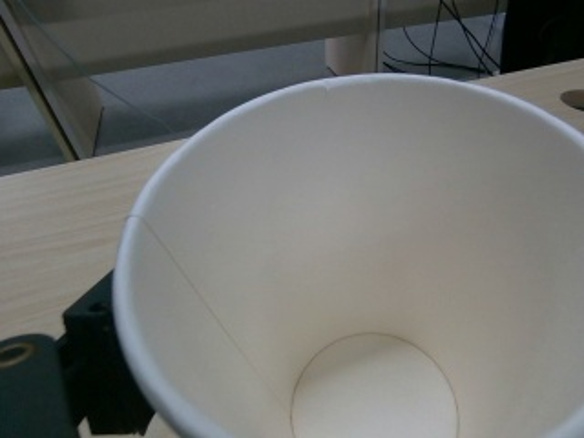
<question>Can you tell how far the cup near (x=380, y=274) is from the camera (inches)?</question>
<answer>5.3 inches</answer>
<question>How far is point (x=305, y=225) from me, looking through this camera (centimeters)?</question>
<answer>11.6 centimeters</answer>
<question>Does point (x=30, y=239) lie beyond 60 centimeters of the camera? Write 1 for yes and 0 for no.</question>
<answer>0</answer>
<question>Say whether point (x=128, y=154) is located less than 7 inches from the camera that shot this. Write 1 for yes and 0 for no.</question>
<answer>0</answer>
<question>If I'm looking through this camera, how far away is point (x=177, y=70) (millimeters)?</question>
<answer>2209 millimeters</answer>
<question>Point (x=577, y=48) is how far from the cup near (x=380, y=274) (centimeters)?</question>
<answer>134.4 centimeters</answer>
